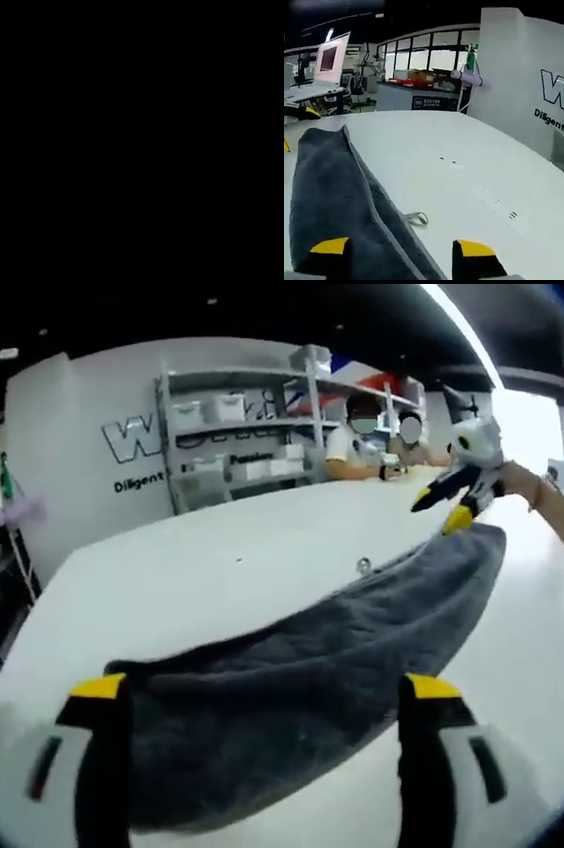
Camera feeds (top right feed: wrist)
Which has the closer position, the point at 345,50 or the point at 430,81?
the point at 345,50

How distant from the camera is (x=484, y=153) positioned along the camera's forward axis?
514mm

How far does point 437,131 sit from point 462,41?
3.38 metres

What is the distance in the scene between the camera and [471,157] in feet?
1.54

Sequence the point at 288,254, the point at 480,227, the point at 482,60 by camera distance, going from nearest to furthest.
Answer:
the point at 288,254 → the point at 480,227 → the point at 482,60

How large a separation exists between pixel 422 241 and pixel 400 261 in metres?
0.05

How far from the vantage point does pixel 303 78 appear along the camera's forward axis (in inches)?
90.97

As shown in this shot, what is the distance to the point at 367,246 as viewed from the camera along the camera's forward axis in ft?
0.50

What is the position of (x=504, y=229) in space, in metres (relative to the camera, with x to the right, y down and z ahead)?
(0.151, 0.152, 0.228)

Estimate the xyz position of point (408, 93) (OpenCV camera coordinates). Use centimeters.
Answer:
(-19.8, -65.4, 216.4)

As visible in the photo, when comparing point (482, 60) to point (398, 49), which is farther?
point (398, 49)

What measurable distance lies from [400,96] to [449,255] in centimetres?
235.1

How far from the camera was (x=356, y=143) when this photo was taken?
1.374 feet

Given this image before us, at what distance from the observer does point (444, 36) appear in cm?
341.3

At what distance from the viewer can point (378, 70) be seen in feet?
12.65

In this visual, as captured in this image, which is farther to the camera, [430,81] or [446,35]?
[446,35]

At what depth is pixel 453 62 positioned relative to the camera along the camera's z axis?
3376mm

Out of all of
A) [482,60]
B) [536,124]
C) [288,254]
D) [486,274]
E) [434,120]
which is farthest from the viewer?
[482,60]

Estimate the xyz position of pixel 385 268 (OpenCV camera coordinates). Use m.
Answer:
(-0.038, 0.141, 0.131)

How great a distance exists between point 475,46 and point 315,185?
9.691ft

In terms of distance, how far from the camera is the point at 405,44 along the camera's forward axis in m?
4.68

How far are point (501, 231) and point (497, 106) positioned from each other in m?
2.44

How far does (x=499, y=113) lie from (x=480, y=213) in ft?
7.85
